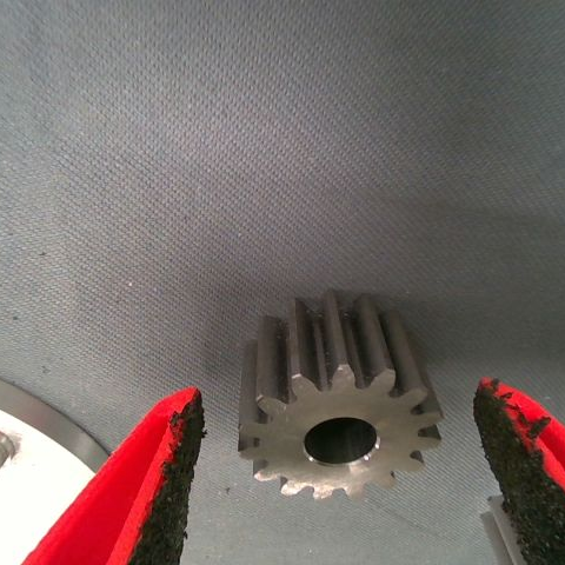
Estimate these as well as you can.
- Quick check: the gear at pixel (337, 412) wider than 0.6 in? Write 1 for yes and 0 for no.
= 1
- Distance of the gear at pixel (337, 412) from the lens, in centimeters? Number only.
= 8.3
